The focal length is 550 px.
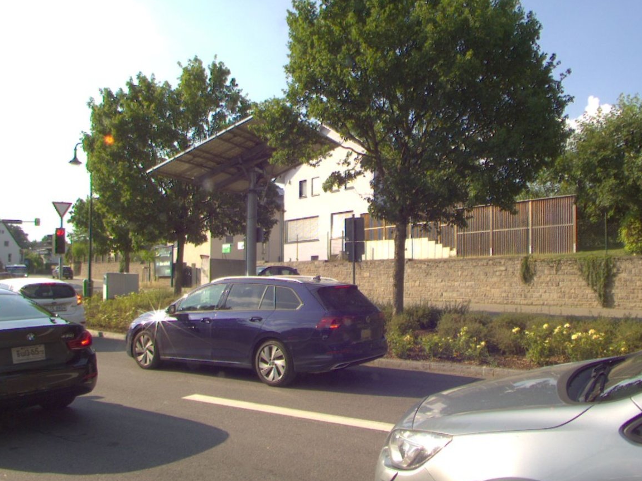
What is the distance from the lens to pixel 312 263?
34325mm

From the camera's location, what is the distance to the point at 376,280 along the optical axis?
1177 inches

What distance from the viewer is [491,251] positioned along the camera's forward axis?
27122 millimetres

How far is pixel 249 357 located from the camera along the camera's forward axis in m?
7.60

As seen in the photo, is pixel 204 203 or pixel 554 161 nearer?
pixel 554 161

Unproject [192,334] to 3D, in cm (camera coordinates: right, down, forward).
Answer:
(-193, 136, 823)

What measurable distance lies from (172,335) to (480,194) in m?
5.53

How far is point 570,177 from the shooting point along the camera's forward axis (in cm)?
2319

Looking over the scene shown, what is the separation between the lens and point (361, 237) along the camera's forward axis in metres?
14.3

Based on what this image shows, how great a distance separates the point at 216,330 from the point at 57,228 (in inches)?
774

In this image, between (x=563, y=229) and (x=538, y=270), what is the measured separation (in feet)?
9.41

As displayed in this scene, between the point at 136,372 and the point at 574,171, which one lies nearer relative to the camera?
the point at 136,372

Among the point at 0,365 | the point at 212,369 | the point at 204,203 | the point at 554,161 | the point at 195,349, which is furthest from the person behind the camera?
the point at 204,203

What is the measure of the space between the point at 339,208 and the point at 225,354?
32.3m

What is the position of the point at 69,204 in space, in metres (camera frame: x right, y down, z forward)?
(-11.40, -1.56, 25.16)

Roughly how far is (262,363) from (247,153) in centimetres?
850

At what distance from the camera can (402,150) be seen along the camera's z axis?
11877 millimetres

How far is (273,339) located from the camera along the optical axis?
771cm

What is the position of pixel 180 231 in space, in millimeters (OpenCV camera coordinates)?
(-4861, -287, 19155)

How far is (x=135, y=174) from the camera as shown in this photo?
1650 cm

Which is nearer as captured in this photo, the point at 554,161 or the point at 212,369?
the point at 212,369

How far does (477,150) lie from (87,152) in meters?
13.5

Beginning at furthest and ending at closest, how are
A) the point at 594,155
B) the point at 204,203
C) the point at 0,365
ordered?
1. the point at 594,155
2. the point at 204,203
3. the point at 0,365
